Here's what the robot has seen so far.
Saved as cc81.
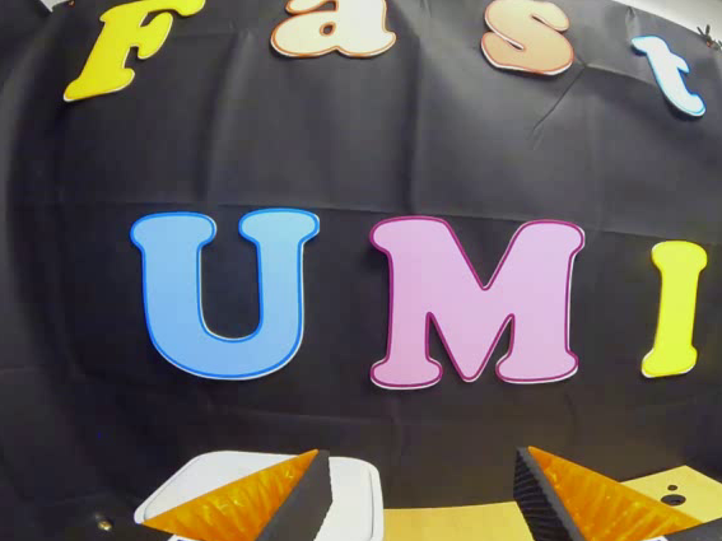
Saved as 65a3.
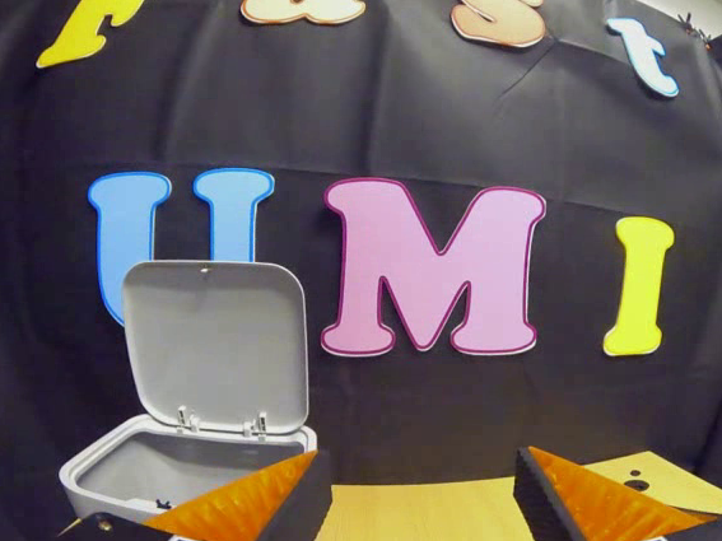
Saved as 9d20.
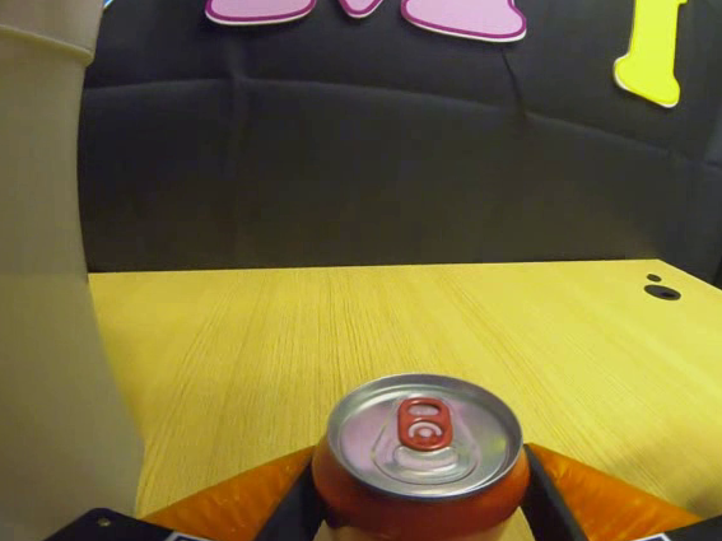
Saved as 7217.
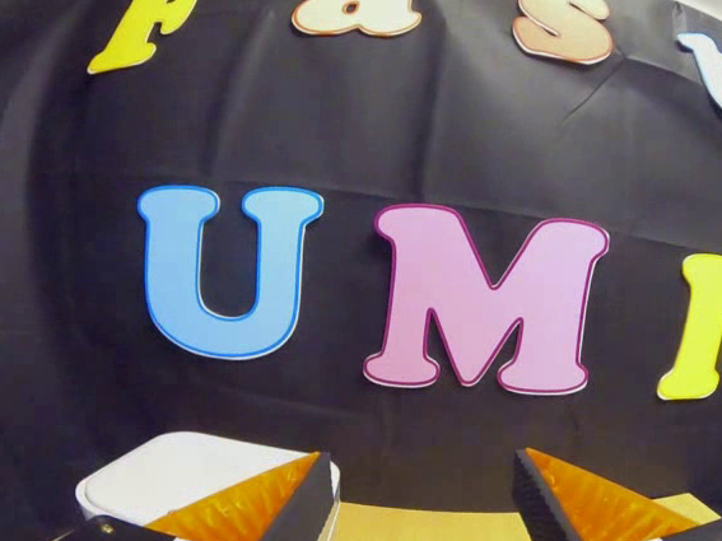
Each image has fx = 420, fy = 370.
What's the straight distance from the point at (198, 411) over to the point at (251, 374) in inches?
6 in
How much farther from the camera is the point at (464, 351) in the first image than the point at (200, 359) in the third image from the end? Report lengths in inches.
10 in
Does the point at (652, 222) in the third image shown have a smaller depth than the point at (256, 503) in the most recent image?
No
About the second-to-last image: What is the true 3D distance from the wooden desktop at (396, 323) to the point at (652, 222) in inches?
18 in
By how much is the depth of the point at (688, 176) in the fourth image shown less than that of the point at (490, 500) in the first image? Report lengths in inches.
5 in
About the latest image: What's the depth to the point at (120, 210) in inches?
27 in
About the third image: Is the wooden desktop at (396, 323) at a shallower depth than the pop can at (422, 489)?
No
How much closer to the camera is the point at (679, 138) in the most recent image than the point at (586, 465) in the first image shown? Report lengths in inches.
3 in
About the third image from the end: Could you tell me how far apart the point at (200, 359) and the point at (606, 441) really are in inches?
30 in
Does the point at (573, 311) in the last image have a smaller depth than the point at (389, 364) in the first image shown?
Yes
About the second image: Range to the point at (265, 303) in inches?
15 in
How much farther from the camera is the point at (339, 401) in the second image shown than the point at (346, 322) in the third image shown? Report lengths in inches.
11 in
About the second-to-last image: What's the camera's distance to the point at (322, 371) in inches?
12 in
